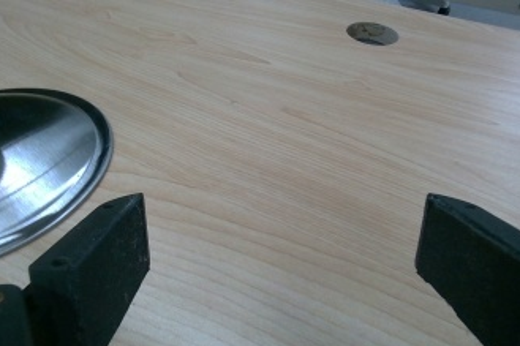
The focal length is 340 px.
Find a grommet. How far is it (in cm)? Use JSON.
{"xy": [372, 32], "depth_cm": 33.3}
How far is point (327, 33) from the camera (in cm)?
32.6
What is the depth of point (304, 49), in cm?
30.4
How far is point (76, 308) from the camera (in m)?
0.065
